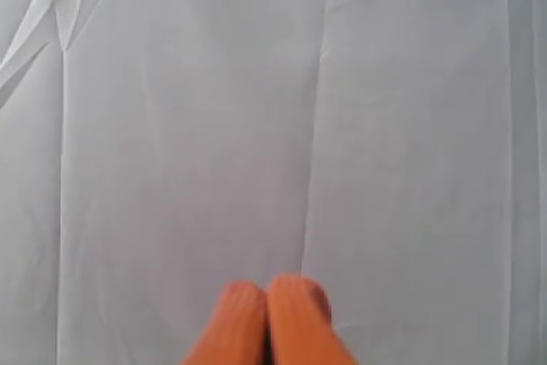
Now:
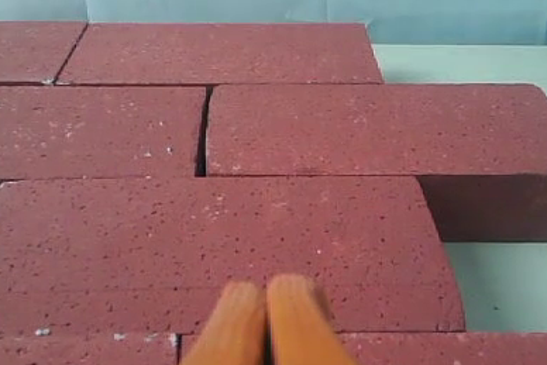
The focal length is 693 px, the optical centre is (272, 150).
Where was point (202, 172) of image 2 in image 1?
out of view
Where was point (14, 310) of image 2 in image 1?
out of view
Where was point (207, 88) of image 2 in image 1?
out of view
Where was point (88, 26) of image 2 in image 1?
out of view
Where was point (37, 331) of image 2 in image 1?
out of view
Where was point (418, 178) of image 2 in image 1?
out of view
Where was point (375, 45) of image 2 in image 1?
out of view
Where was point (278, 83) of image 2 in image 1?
out of view
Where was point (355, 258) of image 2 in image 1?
out of view
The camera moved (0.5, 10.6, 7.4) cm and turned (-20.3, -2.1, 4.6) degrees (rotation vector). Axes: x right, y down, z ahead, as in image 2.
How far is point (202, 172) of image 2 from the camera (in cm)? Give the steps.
Same point in image 1: out of view, so can't triangulate
Estimated depth: about 41.2 cm
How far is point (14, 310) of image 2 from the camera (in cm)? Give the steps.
Same point in image 1: out of view, so can't triangulate
Estimated depth: about 30.9 cm
